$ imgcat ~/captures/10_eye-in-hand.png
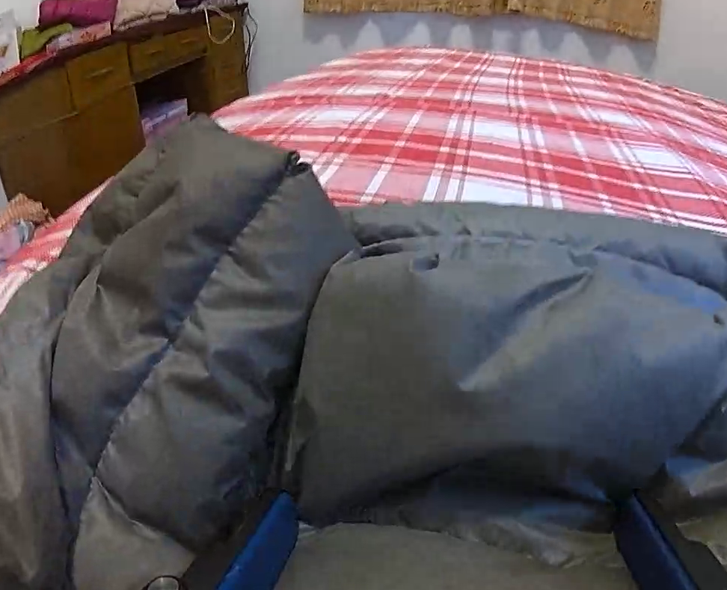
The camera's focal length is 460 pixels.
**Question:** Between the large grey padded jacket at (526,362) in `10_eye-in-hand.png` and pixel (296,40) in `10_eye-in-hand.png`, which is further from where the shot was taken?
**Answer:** Pixel (296,40) in `10_eye-in-hand.png`

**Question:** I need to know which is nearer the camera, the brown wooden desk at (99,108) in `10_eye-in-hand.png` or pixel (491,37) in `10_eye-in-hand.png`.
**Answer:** The brown wooden desk at (99,108) in `10_eye-in-hand.png`

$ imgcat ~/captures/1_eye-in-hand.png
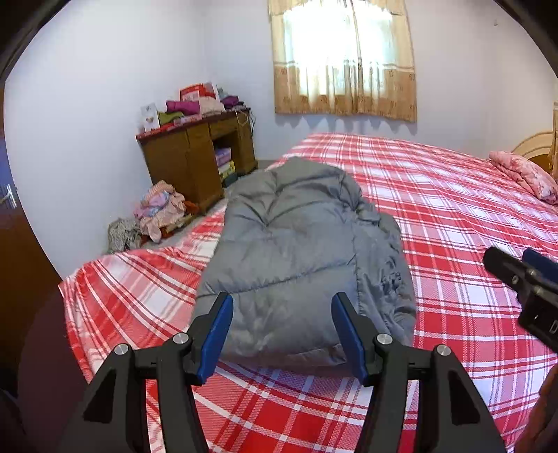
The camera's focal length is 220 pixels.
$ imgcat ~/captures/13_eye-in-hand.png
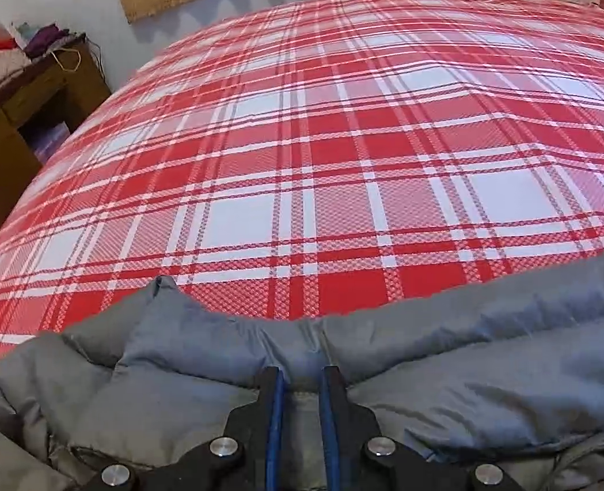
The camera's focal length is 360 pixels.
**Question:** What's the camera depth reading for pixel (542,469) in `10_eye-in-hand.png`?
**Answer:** About 8.3 centimetres

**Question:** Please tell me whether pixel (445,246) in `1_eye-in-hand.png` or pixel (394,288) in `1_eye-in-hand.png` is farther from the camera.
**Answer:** Pixel (445,246) in `1_eye-in-hand.png`

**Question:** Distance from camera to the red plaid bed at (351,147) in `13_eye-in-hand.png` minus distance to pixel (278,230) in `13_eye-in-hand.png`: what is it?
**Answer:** About 4.1 centimetres

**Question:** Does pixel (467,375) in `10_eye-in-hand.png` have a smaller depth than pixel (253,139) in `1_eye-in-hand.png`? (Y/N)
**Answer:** Y

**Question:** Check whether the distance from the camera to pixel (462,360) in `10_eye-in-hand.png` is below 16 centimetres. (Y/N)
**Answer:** Y

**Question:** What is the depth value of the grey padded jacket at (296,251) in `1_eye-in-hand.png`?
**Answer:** About 22.3 centimetres

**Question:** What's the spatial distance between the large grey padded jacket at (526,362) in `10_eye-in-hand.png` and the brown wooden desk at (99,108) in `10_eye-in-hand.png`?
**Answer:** About 160.8 centimetres

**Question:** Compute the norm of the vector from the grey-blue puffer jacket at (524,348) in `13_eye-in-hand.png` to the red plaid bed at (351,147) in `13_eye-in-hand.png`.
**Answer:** About 18.2 centimetres

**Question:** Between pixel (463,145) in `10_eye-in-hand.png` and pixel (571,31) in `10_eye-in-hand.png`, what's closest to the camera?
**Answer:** Pixel (463,145) in `10_eye-in-hand.png`

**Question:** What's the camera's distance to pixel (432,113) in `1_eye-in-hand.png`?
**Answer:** About 150.2 centimetres

